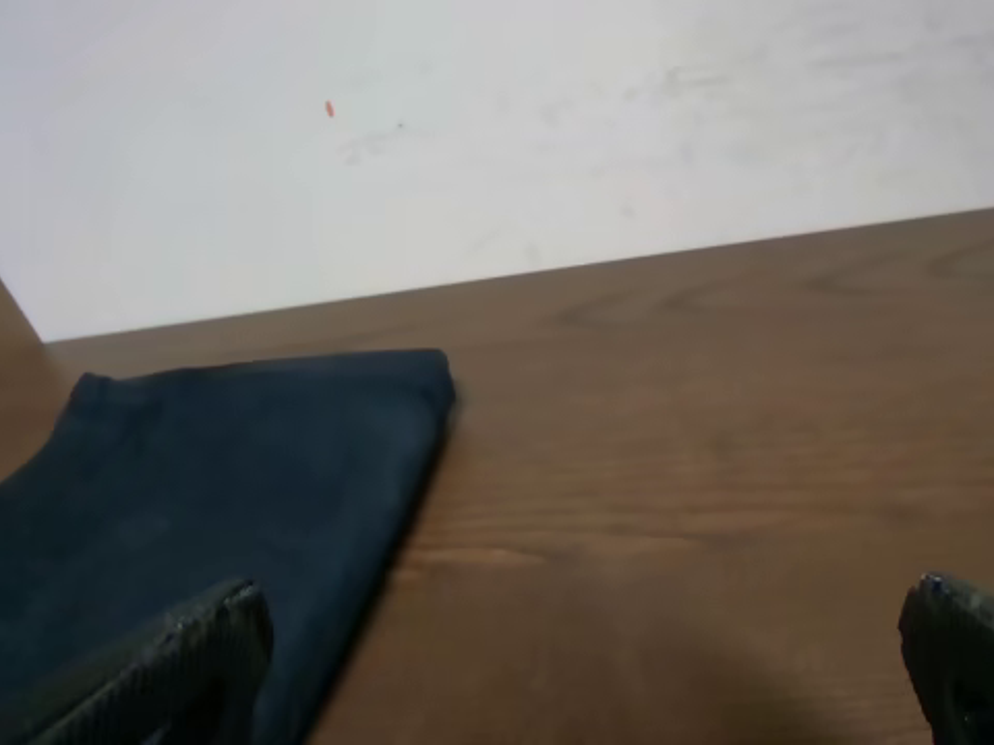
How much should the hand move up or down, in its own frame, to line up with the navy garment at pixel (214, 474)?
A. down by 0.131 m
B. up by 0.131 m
A.
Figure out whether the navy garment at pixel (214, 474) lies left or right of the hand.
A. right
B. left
B.
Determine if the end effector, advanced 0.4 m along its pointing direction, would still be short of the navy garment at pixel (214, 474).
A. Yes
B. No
B.
